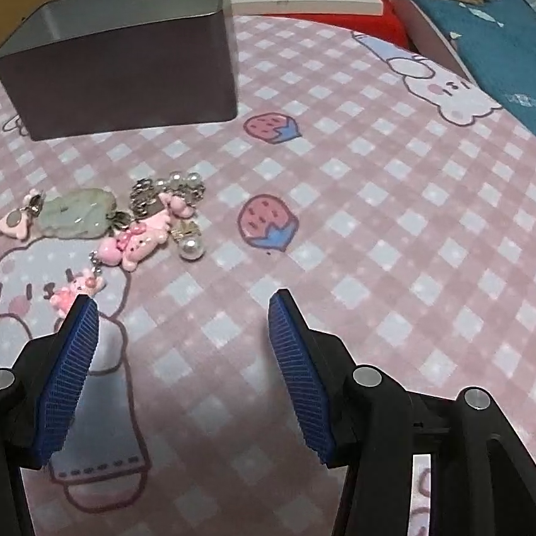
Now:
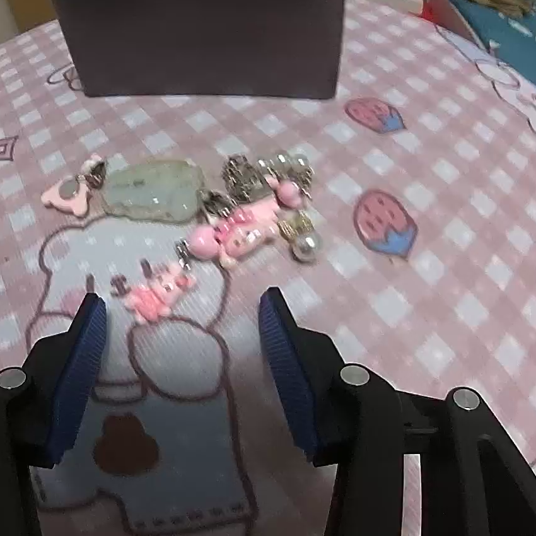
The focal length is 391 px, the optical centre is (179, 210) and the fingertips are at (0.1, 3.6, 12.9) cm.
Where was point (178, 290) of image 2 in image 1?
[88, 290]
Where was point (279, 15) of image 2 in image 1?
[169, 57]
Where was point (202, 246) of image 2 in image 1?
[107, 254]
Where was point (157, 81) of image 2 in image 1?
[86, 121]
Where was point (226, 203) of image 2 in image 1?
[129, 219]
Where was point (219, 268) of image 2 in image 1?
[123, 271]
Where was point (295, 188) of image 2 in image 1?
[182, 201]
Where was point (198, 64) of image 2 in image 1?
[114, 104]
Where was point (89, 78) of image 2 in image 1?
[32, 125]
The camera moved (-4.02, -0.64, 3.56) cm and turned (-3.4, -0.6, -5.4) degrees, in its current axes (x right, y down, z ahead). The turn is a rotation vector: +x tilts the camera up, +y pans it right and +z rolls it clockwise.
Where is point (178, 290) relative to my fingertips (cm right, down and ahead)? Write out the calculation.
Match in image 1: (88, 290)
Lens distortion: small
Without the rotation = (88, 290) rotated by (3.4, 0.6, 5.4) degrees = (87, 257)
Parallax in x = 87 - 178 = -91 px
Pixels from centre = 87 - 179 = -92 px
Depth = (focal length × move right - pixels from centre × move ahead) / parallax = (391 × (-4.02) - (-92) × 3.56) / (-91) = (-1571.82 - (-327.52)) / (-91) = -1244.3 / (-91) = 13.7 cm
Right of the camera = (x - centre x) × depth / focal length = (178 - 179) × 13.7 / 391 = 0.0 cm
Down from the camera = (y - centre y) × depth / focal length = (290 - 210) × 13.7 / 391 = 2.8 cm
Offset = (right, down, depth) - fingertips = (0.0, 2.8, 13.7) - (0.1, 3.6, 12.9) = (-0.1, -0.8, 0.8) cm
Would closing now pinch that exact spot? maybe
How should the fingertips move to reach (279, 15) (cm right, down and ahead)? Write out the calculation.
Match in image 1: (169, 57)
Lens distortion: too large to triangulate
Depth ≈ 15.6 cm
Right of the camera ≈ 4.5 cm
Down from the camera ≈ -8.8 cm
Offset = (right, down, depth) - fingertips = (4.5, -8.8, 15.6) - (0.1, 3.6, 12.9) = (4.4, -12.4, 2.7) cm
Would closing now pinch that exact spot? no
